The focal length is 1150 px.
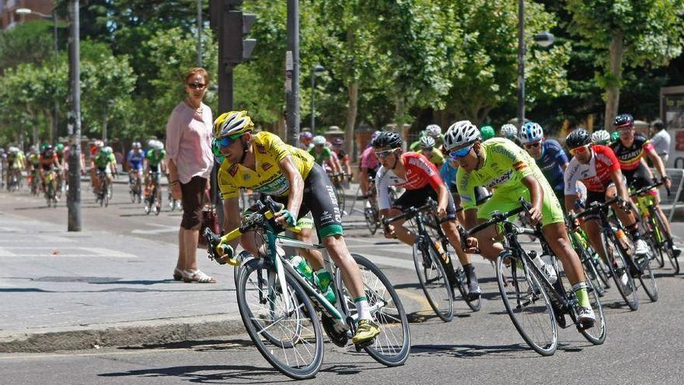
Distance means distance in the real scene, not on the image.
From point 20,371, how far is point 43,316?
1653 millimetres

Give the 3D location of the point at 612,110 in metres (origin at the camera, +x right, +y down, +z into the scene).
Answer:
(7.34, -2.24, 31.30)

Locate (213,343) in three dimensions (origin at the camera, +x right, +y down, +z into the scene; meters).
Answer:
(-0.94, 1.10, 8.44)

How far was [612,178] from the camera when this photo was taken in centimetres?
1085

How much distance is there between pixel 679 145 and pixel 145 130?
1747 inches

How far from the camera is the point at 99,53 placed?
75812mm

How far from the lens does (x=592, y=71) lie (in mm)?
45469

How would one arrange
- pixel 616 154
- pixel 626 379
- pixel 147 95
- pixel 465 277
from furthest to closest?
pixel 147 95 > pixel 616 154 > pixel 465 277 > pixel 626 379

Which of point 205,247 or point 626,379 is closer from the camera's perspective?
point 626,379

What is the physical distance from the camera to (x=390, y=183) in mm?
10602

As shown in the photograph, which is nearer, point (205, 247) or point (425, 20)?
point (205, 247)

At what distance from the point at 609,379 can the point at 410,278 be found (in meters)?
6.07

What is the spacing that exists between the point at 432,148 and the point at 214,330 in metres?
7.04

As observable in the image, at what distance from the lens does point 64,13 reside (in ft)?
231

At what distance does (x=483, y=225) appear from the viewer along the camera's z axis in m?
8.29

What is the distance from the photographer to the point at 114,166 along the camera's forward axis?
3366cm

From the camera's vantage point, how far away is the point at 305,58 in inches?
1694

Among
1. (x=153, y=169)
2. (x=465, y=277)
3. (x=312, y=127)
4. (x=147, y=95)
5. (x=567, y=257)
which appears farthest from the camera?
(x=147, y=95)

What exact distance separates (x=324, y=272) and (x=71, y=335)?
6.49 feet

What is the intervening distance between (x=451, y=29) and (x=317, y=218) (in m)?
26.9

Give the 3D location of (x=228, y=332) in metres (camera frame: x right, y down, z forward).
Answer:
(-0.87, 1.07, 8.80)

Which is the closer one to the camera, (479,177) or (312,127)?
(479,177)

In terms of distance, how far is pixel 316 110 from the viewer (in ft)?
181
